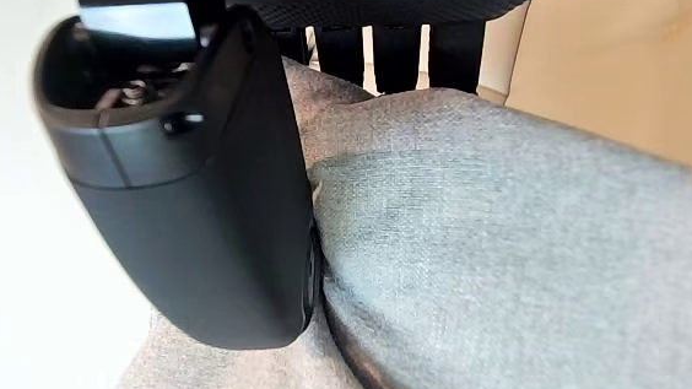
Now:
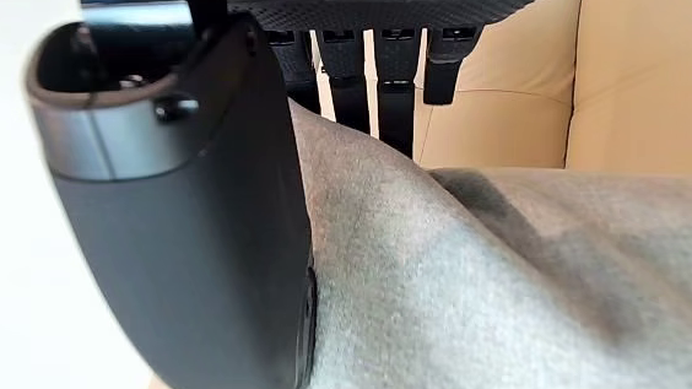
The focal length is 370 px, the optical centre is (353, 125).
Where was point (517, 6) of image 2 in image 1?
on the gripper
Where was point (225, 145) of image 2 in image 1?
on the gripper
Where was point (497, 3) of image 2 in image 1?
on the gripper
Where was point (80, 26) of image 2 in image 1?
on the gripper
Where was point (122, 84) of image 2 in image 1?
on the gripper
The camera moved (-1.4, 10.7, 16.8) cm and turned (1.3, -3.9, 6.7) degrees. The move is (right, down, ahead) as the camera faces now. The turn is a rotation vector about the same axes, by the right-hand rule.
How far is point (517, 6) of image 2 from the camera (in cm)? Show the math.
In image 1: it moves with the camera, so can't triangulate
Depth ~ 7.0 cm
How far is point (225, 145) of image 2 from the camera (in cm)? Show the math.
In image 1: it moves with the camera, so can't triangulate
Depth ~ 5.5 cm
